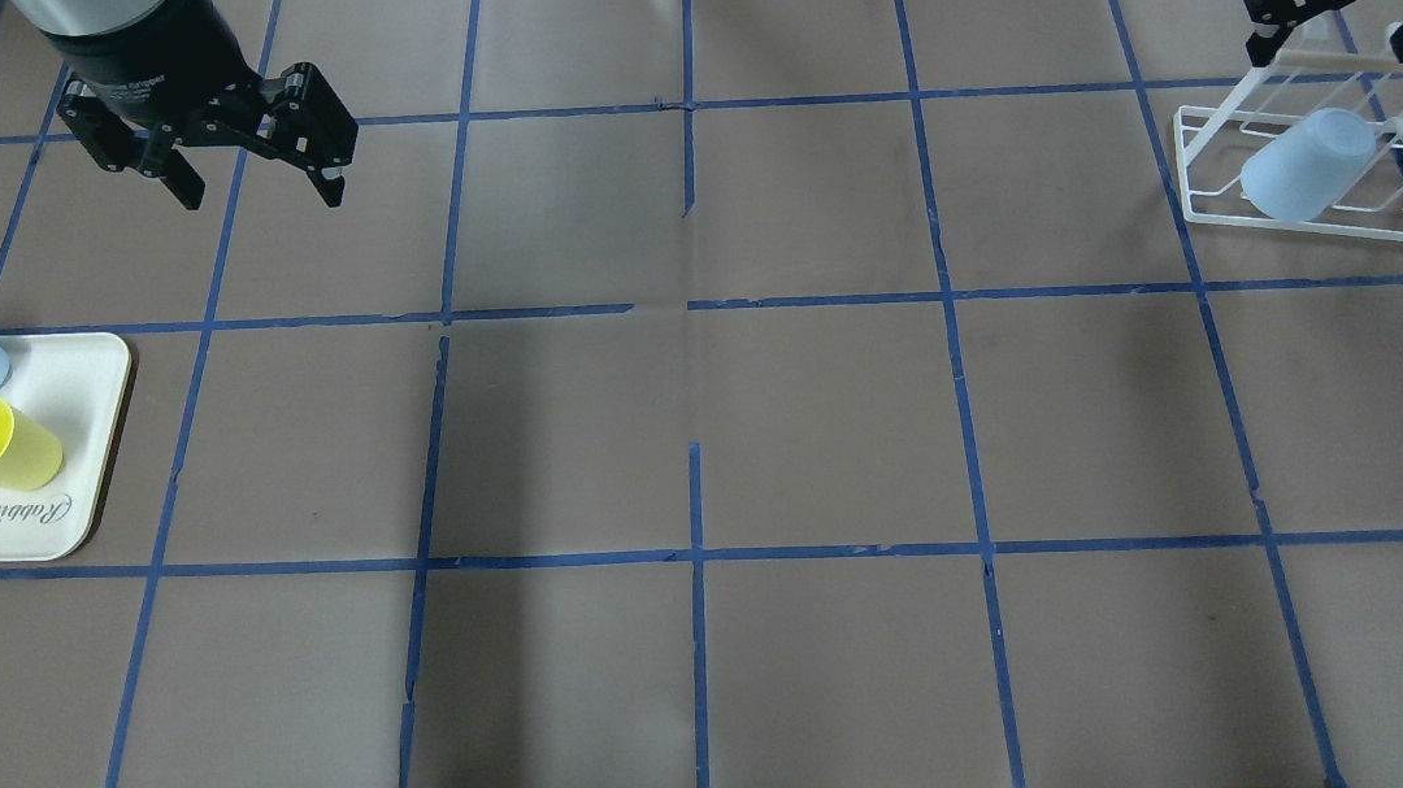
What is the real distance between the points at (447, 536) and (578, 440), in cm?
14.2
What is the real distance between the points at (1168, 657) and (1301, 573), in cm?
13.6
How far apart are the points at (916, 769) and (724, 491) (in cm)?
26.4
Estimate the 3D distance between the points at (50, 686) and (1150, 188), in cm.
110.6
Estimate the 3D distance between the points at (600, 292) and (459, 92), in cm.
29.9
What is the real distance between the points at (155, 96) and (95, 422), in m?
0.547
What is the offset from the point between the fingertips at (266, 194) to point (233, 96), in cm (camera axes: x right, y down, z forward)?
2.5, -3.9, -9.6
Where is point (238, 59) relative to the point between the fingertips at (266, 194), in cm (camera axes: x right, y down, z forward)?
3.1, -5.7, -10.3
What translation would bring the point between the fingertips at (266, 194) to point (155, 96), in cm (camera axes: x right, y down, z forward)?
0.4, -3.0, -13.2
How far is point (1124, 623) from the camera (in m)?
0.745
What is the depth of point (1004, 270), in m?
0.877
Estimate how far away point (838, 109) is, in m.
0.966
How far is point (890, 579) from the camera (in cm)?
77.0
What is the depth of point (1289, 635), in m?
0.735
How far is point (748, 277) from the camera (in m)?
0.895
